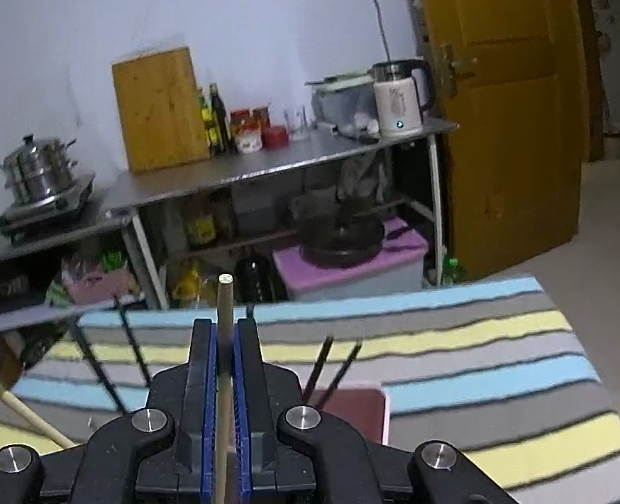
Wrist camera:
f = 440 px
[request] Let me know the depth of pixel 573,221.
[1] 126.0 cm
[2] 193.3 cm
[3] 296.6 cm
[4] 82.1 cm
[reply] [2]
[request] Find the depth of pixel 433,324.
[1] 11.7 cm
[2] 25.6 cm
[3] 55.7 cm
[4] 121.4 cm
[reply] [3]
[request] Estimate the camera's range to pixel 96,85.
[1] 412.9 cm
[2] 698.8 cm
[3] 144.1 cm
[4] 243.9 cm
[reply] [3]
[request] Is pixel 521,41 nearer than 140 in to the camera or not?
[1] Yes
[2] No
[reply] [1]
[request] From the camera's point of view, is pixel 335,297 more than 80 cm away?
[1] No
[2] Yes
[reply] [2]
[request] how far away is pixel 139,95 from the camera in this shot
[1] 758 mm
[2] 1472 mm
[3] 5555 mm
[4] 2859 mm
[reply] [2]
